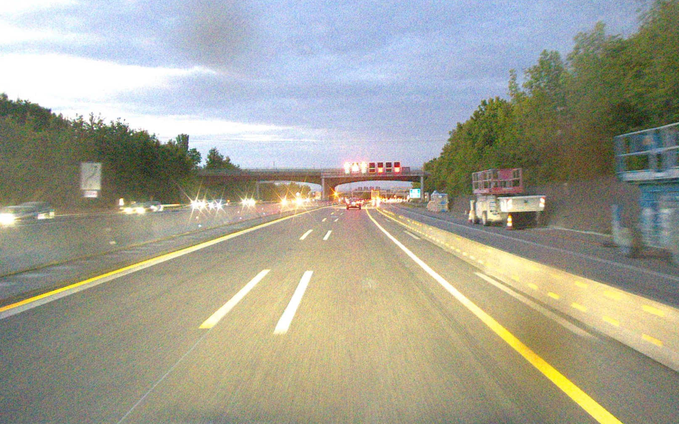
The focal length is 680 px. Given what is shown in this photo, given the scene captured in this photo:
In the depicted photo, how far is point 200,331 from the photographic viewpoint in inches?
310

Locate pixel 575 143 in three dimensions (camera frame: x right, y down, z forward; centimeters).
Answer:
(1225, -338, 3472)

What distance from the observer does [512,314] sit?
29.3 ft

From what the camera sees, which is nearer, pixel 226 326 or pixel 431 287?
pixel 226 326

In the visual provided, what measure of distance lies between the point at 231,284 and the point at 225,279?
0.75 m

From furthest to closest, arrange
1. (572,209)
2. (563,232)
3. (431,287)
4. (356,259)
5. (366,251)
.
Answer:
(572,209) → (563,232) → (366,251) → (356,259) → (431,287)

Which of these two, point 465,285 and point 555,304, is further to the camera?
point 465,285

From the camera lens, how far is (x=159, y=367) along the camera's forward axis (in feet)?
20.4

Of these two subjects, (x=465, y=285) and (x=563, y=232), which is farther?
(x=563, y=232)

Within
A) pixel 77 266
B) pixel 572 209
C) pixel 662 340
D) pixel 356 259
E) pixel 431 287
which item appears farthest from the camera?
pixel 572 209

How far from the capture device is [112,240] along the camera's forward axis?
59.0ft

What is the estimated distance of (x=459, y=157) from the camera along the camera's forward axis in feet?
245

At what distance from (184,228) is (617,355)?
68.4 ft

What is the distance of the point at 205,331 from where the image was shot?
7.83 m

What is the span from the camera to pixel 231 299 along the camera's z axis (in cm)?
1017

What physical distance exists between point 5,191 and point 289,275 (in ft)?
223

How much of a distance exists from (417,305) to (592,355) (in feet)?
11.1

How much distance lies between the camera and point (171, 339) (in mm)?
7483

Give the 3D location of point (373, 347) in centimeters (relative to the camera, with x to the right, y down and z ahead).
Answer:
(35, 134, 705)

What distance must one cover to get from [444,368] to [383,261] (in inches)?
400

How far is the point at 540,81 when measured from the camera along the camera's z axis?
50629mm

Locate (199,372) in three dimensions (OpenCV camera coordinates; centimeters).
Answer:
(-123, 134, 604)

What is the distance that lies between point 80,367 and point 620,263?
13.2 meters
